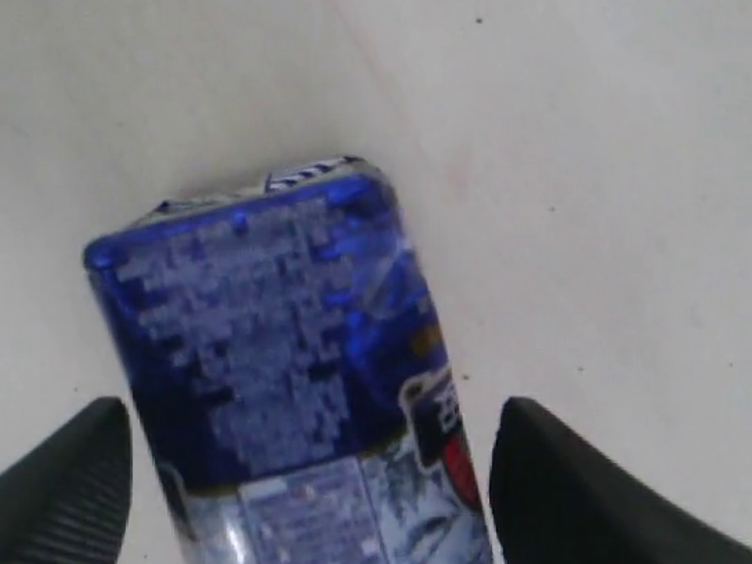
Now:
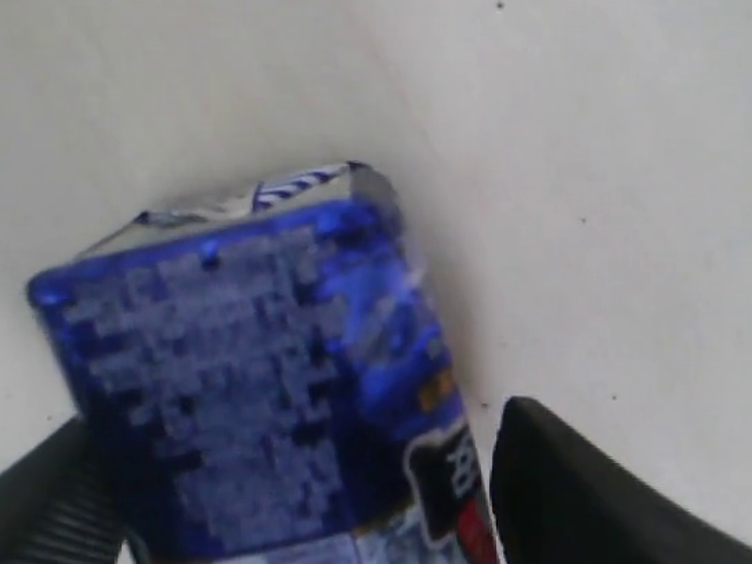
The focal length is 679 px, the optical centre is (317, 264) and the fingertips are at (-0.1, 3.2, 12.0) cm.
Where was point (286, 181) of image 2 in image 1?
[293, 172]
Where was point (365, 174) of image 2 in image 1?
[361, 164]
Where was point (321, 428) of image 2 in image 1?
[332, 366]
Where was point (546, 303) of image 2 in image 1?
[521, 283]
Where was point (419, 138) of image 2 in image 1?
[410, 135]
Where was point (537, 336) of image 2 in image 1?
[513, 313]
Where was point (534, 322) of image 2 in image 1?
[510, 300]
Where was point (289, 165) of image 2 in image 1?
[292, 162]
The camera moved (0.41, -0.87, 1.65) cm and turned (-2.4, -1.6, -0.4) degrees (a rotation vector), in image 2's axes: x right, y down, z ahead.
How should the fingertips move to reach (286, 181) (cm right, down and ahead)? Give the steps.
In image 1: (293, 172)
Lens distortion: small
Without the rotation = (293, 172) rotated by (2.4, 1.6, 0.4) degrees = (313, 143)
Disparity in y = 143 − 181 = -38 px
Pixels from centre = 143 − 264 = -121 px
Depth = (focal length × move down − pixels from centre × move ahead) / disparity = (679 × (-0.87) − (-121) × 1.65) / (-38) = (-590.73 − (-199.65)) / (-38) = -391.08 / (-38) = 10.3 cm
Right of the camera = (x − centre x) × depth / focal length = (286 − 317) × 10.3 / 679 = -0.5 cm
Down from the camera = (y − centre y) × depth / focal length = (181 − 264) × 10.3 / 679 = -1.3 cm
From the fingertips = (right, down, depth) − fingertips = (-0.5, -1.3, 10.3) − (-0.1, 3.2, 12.0) = (-0.4, -4.5, -1.7) cm
Between the fingers? no
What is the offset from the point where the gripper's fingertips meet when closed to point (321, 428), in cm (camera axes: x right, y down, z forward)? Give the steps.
In image 1: (332, 366)
Lens distortion: small
Without the rotation = (332, 366) rotated by (2.4, 1.6, 0.4) degrees = (350, 337)
Disparity in y = 337 − 428 = -91 px
Pixels from centre = 337 − 264 = 73 px
Depth = (focal length × move down − pixels from centre × move ahead) / disparity = (679 × (-0.87) − 73 × 1.65) / (-91) = (-590.73 − 120.45) / (-91) = -711.18 / (-91) = 7.8 cm
Right of the camera = (x − centre x) × depth / focal length = (321 − 317) × 7.8 / 679 = 0.0 cm
Down from the camera = (y − centre y) × depth / focal length = (428 − 264) × 7.8 / 679 = 1.9 cm
From the fingertips = (right, down, depth) − fingertips = (0.0, 1.9, 7.8) − (-0.1, 3.2, 12.0) = (0.1, -1.3, -4.2) cm
Between the fingers? no
